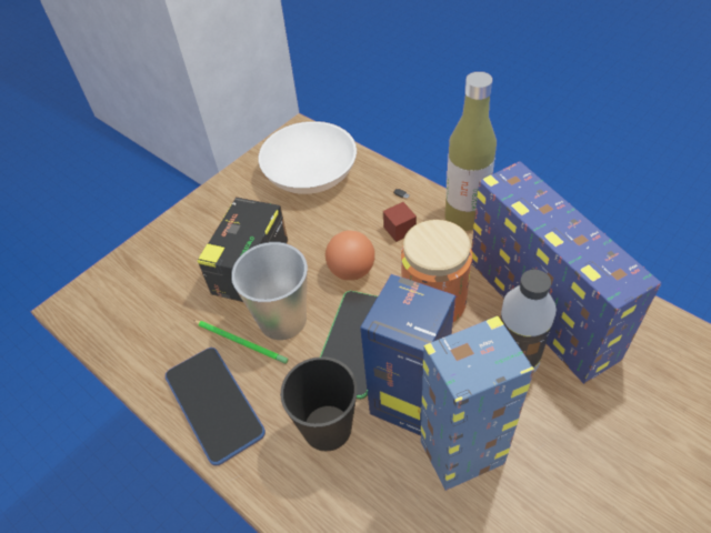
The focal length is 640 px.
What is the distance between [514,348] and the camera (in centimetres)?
54.4

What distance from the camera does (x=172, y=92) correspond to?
1730 mm

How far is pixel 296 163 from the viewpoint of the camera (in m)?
1.01

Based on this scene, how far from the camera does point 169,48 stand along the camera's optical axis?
158.2cm

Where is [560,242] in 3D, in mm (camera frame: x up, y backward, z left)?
(26, -682, -220)

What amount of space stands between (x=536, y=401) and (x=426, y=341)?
22.8 cm

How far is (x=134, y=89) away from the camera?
1887 millimetres

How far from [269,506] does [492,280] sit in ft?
1.29

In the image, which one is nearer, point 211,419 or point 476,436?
point 476,436

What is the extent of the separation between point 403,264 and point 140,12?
3.887 ft

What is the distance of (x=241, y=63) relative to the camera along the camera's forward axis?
67.92 inches

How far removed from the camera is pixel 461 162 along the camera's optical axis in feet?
2.66

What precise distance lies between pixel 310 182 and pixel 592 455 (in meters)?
0.55

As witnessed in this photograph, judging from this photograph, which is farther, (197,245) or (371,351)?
(197,245)

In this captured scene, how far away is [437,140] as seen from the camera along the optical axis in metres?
2.08

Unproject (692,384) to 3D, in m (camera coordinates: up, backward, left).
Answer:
(-0.137, -0.734, -0.389)
